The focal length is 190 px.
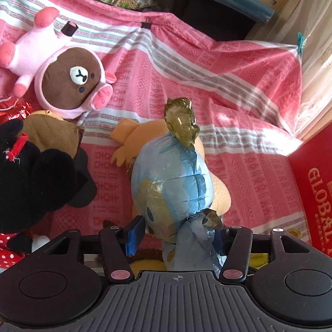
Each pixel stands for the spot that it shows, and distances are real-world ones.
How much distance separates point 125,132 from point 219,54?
14.37 inches

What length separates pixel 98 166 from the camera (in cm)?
29.4

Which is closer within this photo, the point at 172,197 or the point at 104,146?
the point at 172,197

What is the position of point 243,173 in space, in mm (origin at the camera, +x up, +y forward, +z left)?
(-17, 400, -171)

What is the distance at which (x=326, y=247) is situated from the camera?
0.310m

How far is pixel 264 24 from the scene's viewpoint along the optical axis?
0.403m

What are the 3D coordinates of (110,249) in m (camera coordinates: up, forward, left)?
(-0.037, 0.076, 0.025)

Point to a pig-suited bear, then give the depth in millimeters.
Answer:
(71, 74), 243 millimeters

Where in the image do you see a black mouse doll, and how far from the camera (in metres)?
(20, 176), 0.128 metres

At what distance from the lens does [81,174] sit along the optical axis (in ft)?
0.831

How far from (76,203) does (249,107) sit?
0.549 m

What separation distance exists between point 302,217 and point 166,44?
58.3 centimetres

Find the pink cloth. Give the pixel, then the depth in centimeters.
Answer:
(233, 84), 50.7 centimeters

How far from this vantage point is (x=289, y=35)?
0.374 metres

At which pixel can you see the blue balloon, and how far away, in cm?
(176, 176), 11.9 cm

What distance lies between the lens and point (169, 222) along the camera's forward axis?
118 millimetres

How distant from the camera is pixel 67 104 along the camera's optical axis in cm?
27.3

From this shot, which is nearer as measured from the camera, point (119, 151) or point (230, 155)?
point (119, 151)

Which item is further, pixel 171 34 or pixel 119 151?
pixel 171 34

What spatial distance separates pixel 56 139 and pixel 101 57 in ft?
0.858

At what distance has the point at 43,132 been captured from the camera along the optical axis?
21.9 cm
